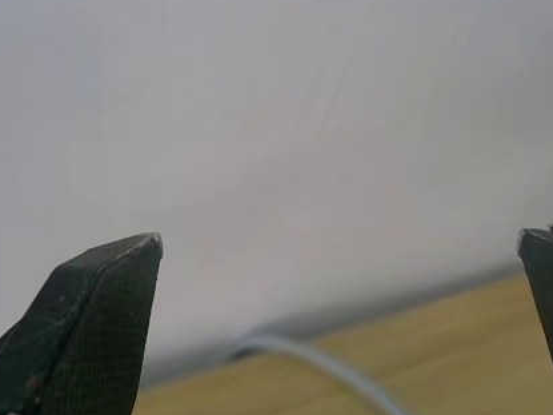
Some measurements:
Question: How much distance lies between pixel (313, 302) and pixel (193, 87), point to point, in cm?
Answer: I'd say 18.5 cm.

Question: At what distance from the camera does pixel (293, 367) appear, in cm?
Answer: Approximately 30.4 cm.

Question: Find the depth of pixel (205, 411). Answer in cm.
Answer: The depth is 28.2 cm.

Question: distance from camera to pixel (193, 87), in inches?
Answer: 8.9 in, roughly.

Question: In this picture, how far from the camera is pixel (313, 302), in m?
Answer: About 0.358 m from the camera.

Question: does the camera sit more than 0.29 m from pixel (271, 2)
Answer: no

